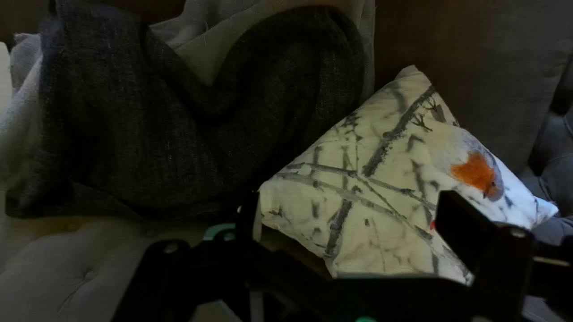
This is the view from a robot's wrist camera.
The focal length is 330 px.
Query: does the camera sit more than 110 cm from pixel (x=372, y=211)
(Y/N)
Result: N
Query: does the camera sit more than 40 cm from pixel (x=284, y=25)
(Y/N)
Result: Y
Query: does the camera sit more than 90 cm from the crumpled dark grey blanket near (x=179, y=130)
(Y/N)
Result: N
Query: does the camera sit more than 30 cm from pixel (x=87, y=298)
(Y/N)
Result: Y
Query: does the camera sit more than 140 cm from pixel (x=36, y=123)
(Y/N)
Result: N
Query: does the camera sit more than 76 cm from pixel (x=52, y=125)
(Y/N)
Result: N
